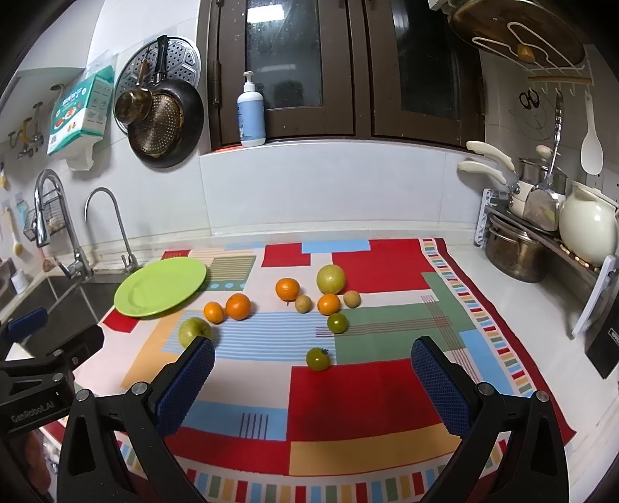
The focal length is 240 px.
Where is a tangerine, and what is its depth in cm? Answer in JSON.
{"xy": [237, 306], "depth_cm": 33.8}
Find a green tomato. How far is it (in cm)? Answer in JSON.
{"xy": [317, 358], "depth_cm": 26.0}
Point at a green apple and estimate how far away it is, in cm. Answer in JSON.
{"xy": [194, 327], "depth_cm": 27.5}
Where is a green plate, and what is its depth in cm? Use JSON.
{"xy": [164, 283], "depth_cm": 43.7}
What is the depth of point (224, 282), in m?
0.448
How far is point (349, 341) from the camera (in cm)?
30.9
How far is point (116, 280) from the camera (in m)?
0.500
